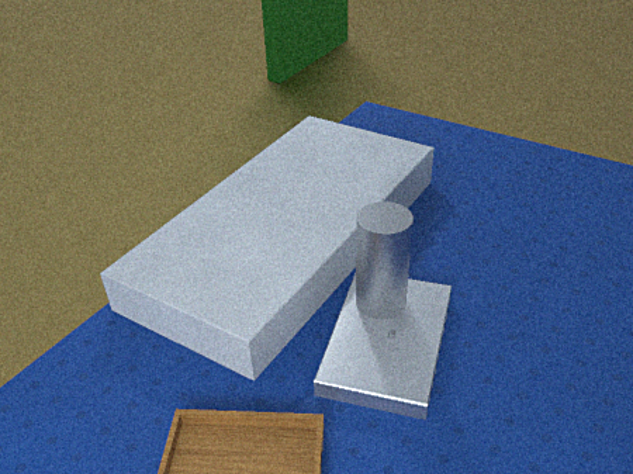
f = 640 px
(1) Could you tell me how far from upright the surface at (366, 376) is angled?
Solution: 90°.
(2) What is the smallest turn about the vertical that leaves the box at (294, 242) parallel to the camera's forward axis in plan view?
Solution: 33°.
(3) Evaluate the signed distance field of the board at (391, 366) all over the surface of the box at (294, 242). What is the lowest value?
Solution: 0.9 cm.
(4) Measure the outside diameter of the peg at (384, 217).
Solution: 3.1 cm.
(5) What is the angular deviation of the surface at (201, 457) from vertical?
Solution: 90°.
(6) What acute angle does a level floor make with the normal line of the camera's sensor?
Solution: 37°.
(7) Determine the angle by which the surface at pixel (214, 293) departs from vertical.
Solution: 90°.
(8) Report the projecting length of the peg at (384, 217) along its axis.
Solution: 6.4 cm.
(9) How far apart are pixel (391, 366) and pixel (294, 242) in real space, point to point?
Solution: 10.7 cm.
